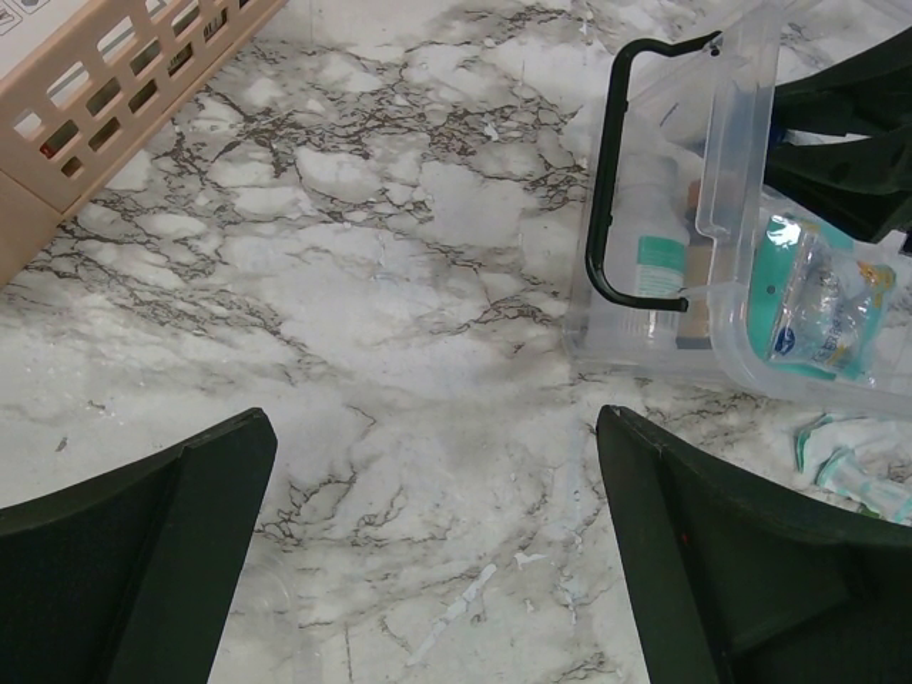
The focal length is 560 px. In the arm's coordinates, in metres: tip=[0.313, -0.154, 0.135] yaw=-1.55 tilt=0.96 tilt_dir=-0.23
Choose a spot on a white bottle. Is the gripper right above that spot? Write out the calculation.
White bottle: at (647, 235)
Spot straight below the gripper: (359, 400)
Error right in the picture ≈ 0.132 m
Error up in the picture ≈ 0.077 m
Picture right, in the arm's axes = (cos(yaw), sin(yaw)) = (cos(-1.55), sin(-1.55)) = (0.021, -1.000)
Picture up, in the arm's axes = (-sin(yaw), cos(yaw)) = (1.000, 0.021)
Move = error right × picture right + error up × picture up = 0.132 × (0.021, -1.000) + 0.077 × (1.000, 0.021) = (0.080, -0.130) m
Goal = tip + move = (0.313, -0.154) + (0.080, -0.130) = (0.393, -0.284) m
Distance to move = √(0.080² + (-0.130)²) = 0.153 m
Lined up (within 0.02 m)? 0.153 ≥ 0.02, so no
